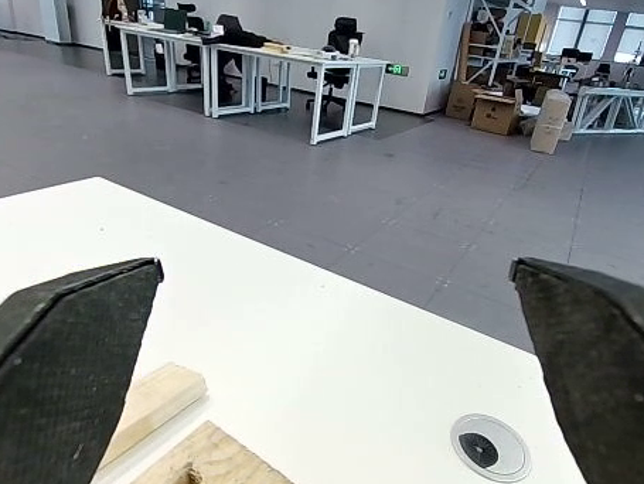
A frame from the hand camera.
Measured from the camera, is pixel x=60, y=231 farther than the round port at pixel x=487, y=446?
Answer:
yep
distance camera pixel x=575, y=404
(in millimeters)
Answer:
73 mm
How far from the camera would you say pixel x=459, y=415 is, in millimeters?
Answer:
335 mm
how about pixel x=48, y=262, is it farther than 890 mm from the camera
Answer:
nope
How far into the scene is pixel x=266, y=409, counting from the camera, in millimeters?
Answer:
329 mm
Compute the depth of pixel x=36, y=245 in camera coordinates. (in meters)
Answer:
0.51 m
